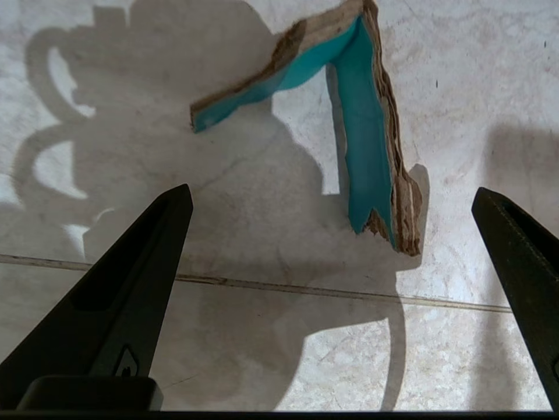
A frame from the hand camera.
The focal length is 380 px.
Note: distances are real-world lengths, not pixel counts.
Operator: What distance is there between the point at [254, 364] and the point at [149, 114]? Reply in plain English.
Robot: Taking depth into account, the point at [254, 364] and the point at [149, 114] are 10.3 centimeters apart.
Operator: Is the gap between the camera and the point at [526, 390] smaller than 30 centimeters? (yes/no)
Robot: Yes.
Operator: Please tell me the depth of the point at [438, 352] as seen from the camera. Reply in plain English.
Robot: The camera is separated from the point at [438, 352] by 18.0 centimeters.
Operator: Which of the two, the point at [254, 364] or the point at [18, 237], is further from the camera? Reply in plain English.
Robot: Seen from the camera, of the point at [254, 364] and the point at [18, 237] the further one is the point at [254, 364].
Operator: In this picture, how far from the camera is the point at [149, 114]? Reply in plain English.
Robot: Relative to the camera, the point at [149, 114] sits at a depth of 13.2 centimeters.
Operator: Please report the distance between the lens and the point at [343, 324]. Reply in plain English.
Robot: The point at [343, 324] appears at a camera distance of 16.3 centimeters.
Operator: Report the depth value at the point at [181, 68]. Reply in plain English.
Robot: The range from the camera to the point at [181, 68] is 13.4 centimeters.
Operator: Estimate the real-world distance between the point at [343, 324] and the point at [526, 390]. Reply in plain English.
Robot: A straight line from the point at [343, 324] to the point at [526, 390] would be 12.8 centimeters long.
